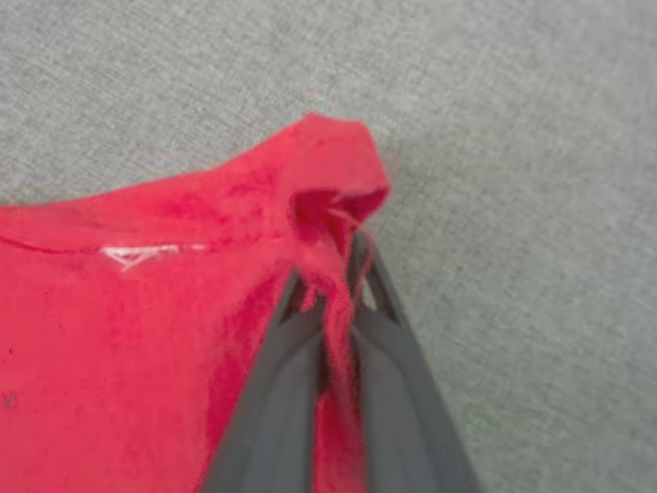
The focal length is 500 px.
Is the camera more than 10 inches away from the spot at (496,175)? no
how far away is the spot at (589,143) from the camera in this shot Around 14.6 centimeters.
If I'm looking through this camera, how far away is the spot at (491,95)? The depth is 14.7 centimeters.
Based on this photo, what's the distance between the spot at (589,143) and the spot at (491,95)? approx 3.3 centimeters
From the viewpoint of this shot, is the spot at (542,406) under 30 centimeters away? yes
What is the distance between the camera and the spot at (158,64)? I'd estimate 14.4 centimeters.
